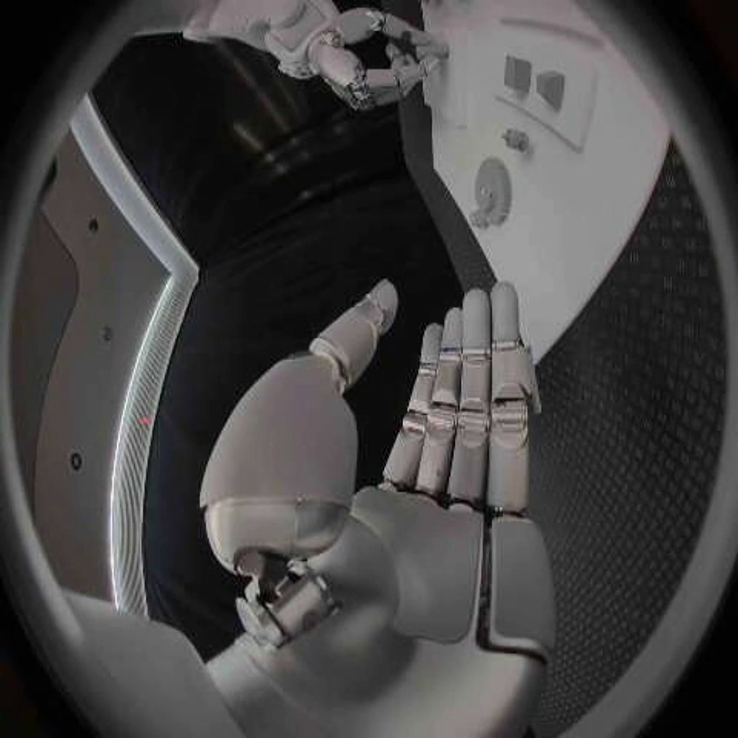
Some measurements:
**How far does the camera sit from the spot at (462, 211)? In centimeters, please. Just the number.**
28.0

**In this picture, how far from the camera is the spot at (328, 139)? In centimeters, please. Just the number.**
94.1

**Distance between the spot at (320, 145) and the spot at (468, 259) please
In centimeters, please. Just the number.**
123.1

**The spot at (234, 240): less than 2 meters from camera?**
Yes.

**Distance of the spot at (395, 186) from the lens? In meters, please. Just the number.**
1.250

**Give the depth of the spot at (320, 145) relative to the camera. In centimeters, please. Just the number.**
96.7

